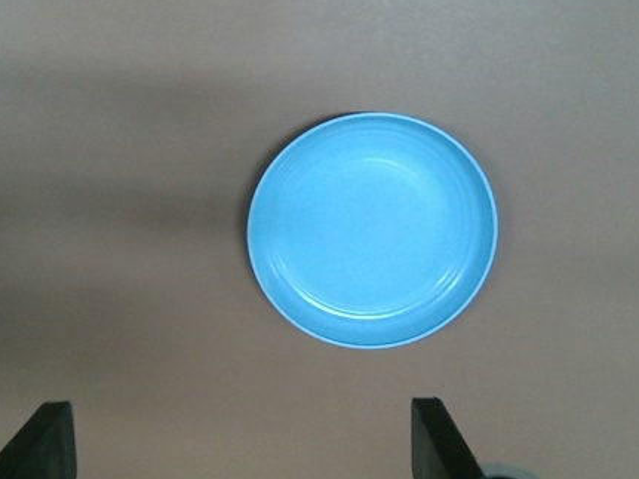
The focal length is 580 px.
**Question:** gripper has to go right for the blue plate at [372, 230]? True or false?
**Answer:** true

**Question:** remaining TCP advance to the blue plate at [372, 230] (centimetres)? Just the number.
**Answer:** 31.0

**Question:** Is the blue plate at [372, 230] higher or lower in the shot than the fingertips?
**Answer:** higher

